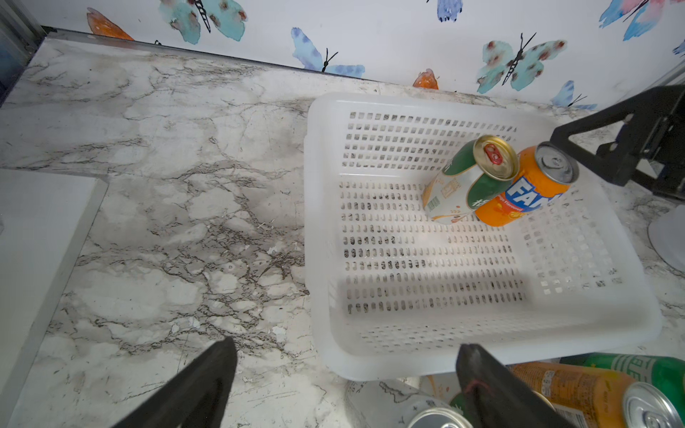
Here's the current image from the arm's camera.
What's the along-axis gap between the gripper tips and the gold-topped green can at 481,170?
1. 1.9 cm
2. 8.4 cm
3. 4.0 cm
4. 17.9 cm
4
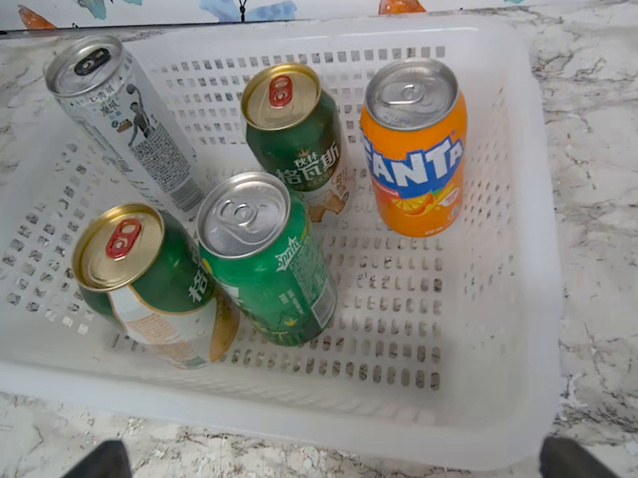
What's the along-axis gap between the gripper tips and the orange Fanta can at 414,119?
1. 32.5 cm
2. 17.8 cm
2
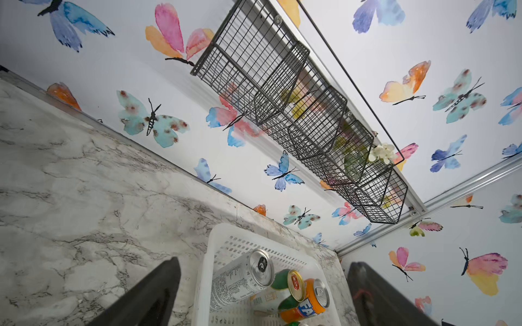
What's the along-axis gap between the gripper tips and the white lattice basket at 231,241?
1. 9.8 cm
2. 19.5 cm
2
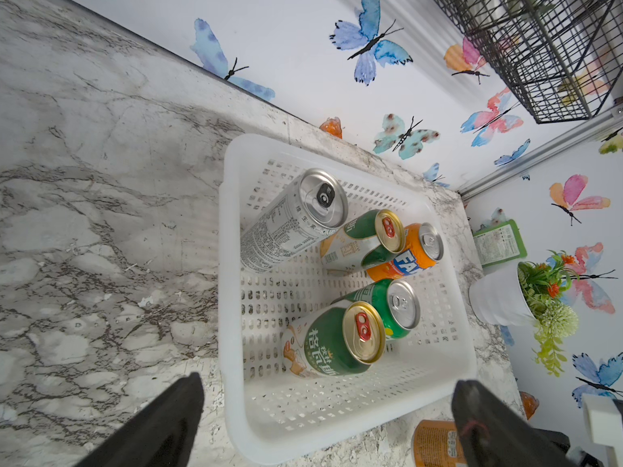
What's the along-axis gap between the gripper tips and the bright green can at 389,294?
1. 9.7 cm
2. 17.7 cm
2
